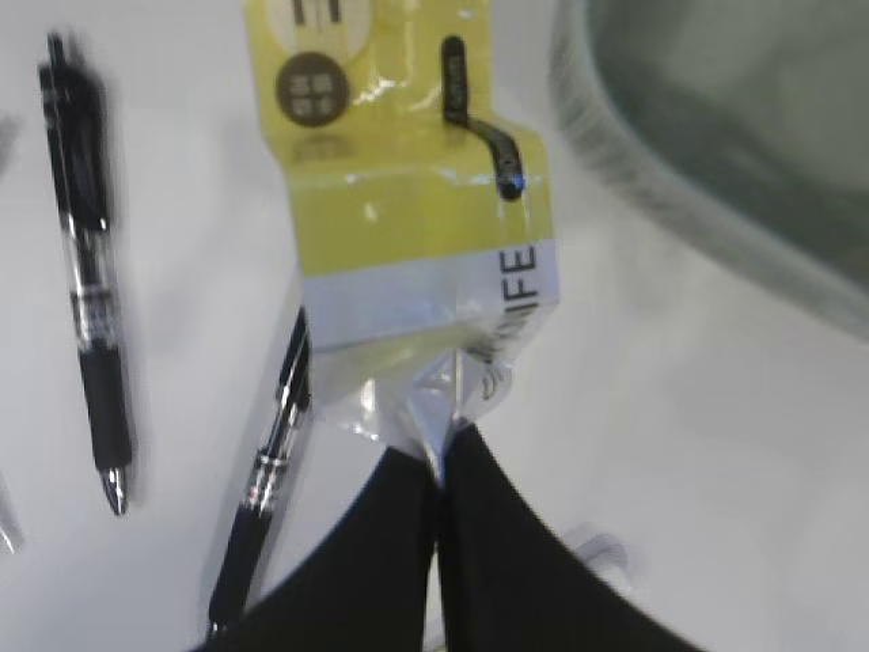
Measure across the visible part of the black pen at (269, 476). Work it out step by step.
True size ~ 1.1 cm
Opposite edges: (252, 471), (283, 481)
Apparent size = sqrt((283 - 252)**2 + (481 - 471)**2) = 33 px
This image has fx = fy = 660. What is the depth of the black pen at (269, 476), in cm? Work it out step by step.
Depth = focal length * true size / apparent size = 660 * 1.1 / 33 = 22.0 cm
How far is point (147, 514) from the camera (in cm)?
22.9
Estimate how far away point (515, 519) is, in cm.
8.4
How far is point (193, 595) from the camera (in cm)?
23.2
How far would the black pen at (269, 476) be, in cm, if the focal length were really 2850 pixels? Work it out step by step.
Depth = focal length * true size / apparent size = 2850 * 1.1 / 33 = 95.0 cm
